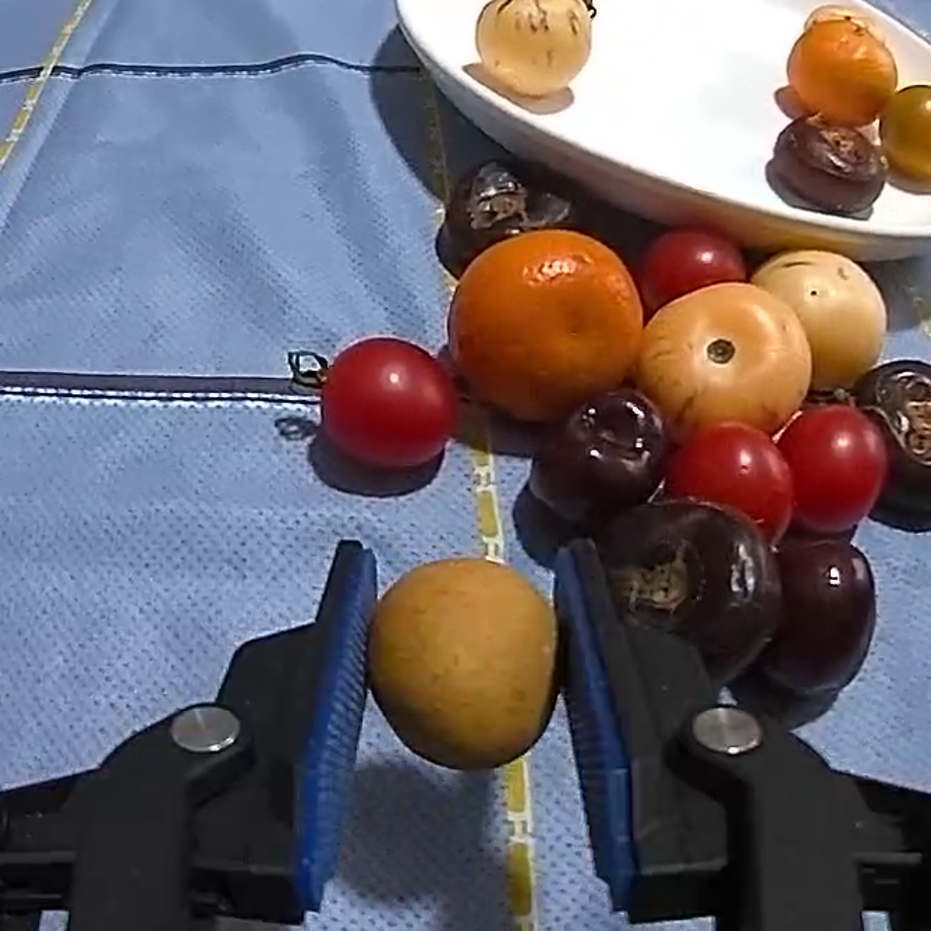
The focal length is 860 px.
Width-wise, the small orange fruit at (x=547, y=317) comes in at 1.8 in.
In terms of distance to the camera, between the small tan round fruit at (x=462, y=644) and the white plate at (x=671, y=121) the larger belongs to the white plate.
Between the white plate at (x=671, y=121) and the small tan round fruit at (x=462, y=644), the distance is 9.9 in.
